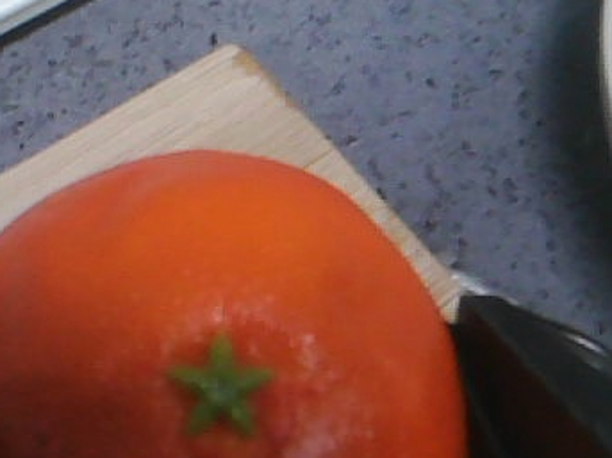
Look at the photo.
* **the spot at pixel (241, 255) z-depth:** 9.1 cm.
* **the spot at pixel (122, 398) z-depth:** 8.4 cm.
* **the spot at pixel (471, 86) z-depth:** 21.1 cm.
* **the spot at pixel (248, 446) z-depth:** 8.4 cm.
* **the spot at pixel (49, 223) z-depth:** 9.8 cm.
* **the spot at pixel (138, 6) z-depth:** 20.7 cm.
